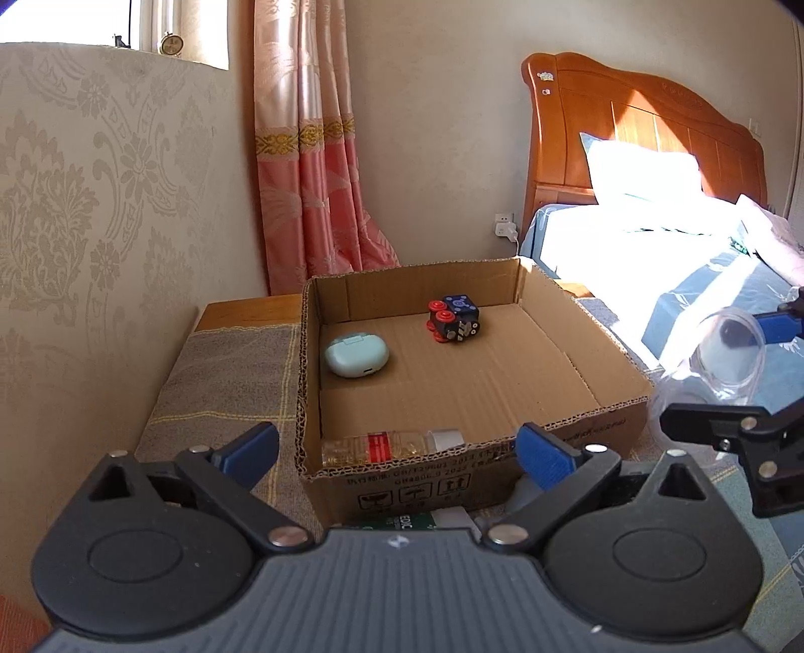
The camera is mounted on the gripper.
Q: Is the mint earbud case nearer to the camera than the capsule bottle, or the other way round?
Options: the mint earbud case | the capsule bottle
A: the capsule bottle
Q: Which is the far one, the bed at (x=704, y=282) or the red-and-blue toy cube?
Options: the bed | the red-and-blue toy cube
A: the bed
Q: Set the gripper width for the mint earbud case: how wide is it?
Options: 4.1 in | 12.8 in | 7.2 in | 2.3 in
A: 2.3 in
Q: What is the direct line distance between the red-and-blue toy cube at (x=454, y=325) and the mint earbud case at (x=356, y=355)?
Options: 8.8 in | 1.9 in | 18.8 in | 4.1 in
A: 4.1 in
